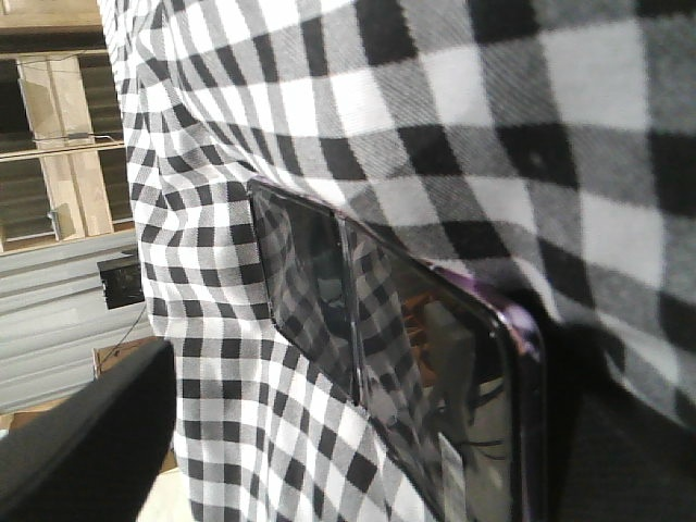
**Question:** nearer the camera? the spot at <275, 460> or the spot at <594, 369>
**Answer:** spot at <594, 369>

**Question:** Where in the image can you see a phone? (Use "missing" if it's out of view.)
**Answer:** <413, 358>

